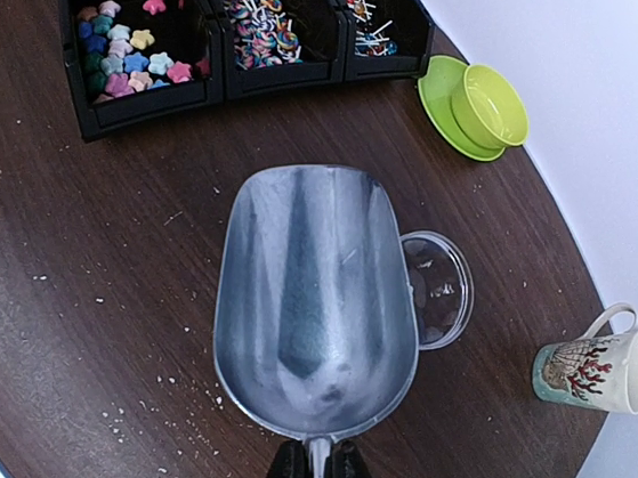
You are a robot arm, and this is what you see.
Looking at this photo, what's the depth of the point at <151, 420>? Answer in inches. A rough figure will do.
Close to 10 in.
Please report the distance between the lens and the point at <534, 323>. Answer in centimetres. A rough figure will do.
Maybe 44 cm.
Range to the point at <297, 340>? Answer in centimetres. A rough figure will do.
The depth is 11 cm.
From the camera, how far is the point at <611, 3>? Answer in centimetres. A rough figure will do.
Maybe 31 cm.
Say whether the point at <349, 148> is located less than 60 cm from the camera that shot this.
Yep.
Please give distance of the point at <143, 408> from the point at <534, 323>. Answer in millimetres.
Close to 449 mm.
